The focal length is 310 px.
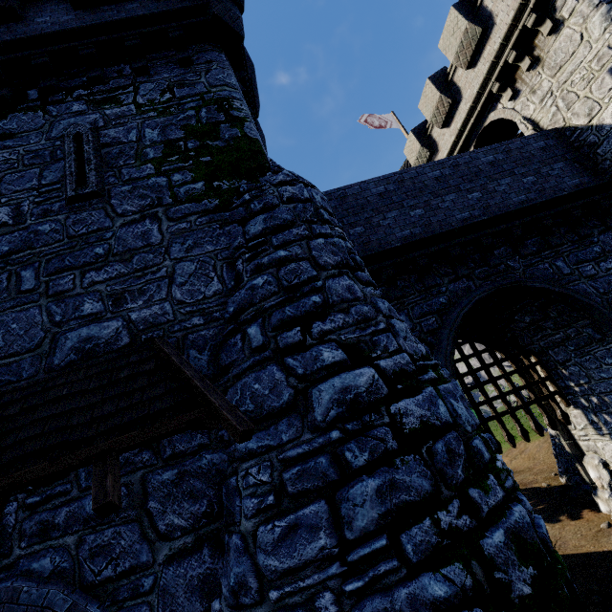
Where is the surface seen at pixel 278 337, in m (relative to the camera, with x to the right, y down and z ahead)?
(-0.36, 0.41, 4.05)

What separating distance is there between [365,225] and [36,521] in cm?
854

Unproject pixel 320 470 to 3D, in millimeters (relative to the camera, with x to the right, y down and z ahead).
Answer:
(153, 1704, 3160)

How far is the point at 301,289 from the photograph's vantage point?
176 inches

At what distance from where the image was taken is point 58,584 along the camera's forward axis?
11.0 ft

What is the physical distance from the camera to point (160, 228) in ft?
17.4

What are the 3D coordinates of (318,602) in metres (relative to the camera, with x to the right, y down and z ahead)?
(0.11, 2.64, 2.72)

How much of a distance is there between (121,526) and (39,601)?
0.94 meters

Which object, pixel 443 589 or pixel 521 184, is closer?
pixel 443 589

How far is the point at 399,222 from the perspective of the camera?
8.70 meters

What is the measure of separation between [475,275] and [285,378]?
7.11 meters

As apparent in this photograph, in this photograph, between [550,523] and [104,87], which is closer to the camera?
[104,87]

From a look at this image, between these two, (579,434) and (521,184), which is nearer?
(521,184)

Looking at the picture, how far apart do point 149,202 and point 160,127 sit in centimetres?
198

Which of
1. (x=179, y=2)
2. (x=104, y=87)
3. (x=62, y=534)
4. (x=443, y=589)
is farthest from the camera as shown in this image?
(x=179, y=2)

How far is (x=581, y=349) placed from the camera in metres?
8.98

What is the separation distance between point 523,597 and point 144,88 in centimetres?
1015

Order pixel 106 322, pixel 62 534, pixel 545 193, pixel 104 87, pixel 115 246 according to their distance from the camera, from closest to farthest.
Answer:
pixel 62 534 → pixel 106 322 → pixel 115 246 → pixel 104 87 → pixel 545 193

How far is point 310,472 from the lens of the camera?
317cm

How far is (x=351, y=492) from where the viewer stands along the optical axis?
302 cm

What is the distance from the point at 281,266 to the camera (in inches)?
186

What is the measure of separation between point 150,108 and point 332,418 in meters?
7.28

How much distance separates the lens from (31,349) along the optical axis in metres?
4.46
